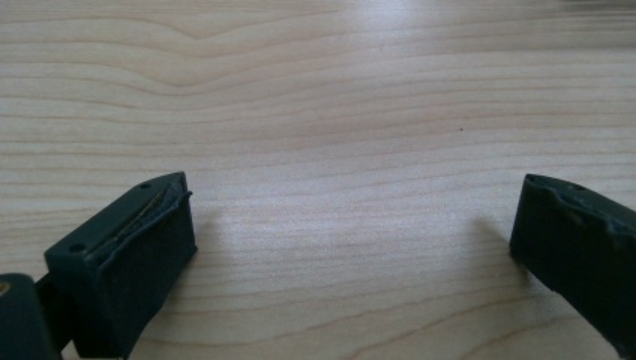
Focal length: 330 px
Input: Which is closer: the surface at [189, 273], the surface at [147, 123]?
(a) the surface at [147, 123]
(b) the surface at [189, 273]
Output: (b) the surface at [189, 273]
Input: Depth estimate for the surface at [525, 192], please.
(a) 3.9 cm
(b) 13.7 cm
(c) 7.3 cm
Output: (c) 7.3 cm
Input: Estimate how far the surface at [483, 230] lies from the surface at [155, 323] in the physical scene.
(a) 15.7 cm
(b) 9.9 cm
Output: (b) 9.9 cm
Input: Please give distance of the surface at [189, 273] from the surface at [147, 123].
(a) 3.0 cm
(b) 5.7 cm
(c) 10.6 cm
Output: (b) 5.7 cm
